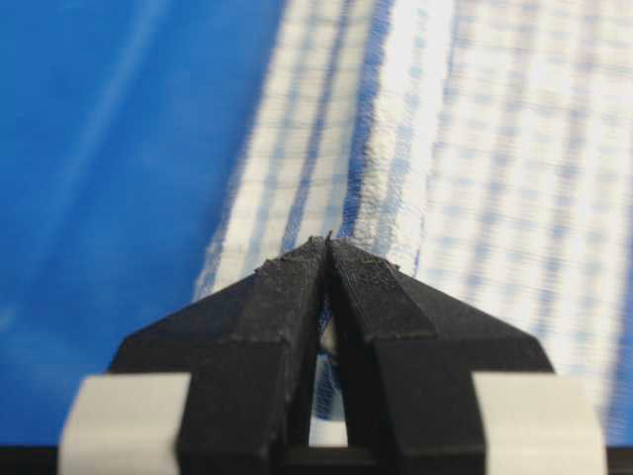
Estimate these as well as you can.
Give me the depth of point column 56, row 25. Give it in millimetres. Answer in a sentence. The depth is 275mm.
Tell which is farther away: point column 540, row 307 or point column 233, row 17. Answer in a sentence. Point column 233, row 17 is deeper.
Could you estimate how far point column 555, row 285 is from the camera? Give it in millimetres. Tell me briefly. 227mm from the camera.
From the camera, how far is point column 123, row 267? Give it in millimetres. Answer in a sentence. Its depth is about 231mm.
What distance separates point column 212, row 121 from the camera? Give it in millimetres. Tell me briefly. 258mm.
